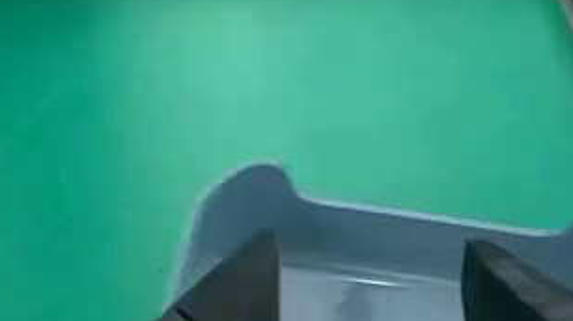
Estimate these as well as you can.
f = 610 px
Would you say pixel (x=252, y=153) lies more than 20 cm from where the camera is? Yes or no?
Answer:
yes
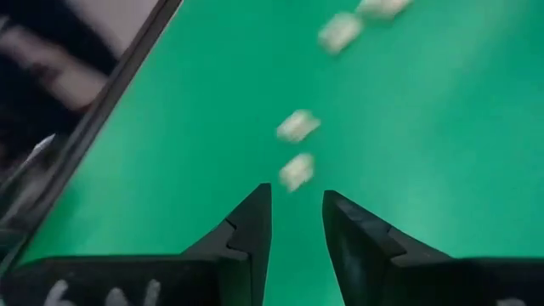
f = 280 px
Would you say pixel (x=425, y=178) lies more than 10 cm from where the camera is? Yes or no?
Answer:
yes
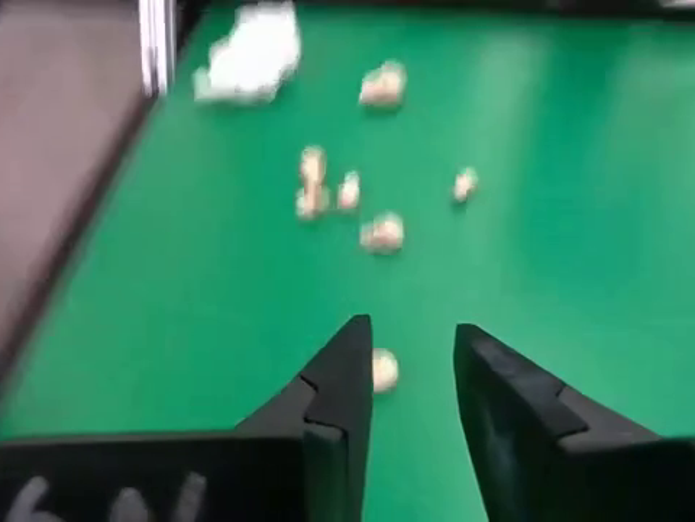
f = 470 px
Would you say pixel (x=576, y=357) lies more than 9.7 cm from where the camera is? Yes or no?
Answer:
yes
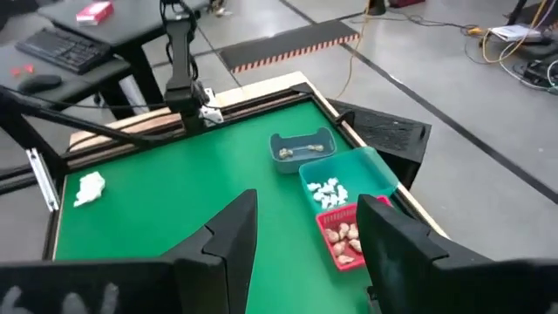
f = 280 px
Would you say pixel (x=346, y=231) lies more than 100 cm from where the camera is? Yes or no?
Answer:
no
